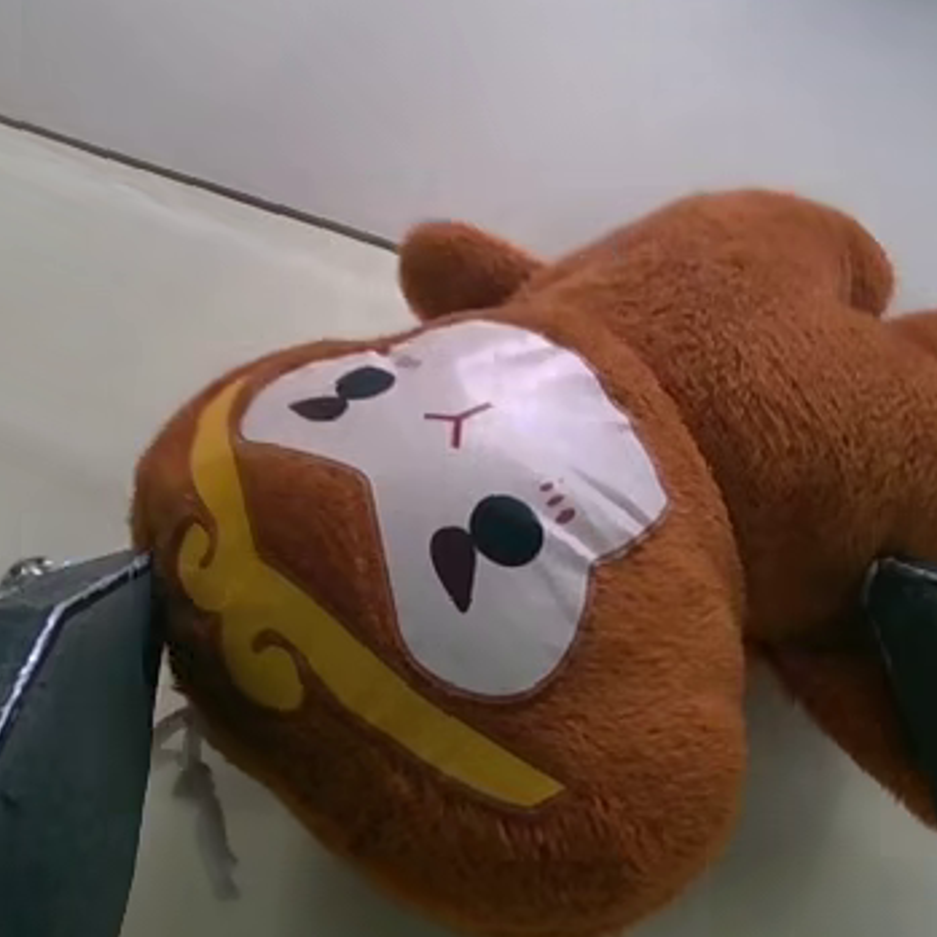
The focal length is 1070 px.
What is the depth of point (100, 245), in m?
0.18
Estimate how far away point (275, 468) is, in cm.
9.7
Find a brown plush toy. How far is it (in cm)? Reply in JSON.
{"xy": [479, 551], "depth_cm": 9.4}
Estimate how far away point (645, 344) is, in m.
0.10
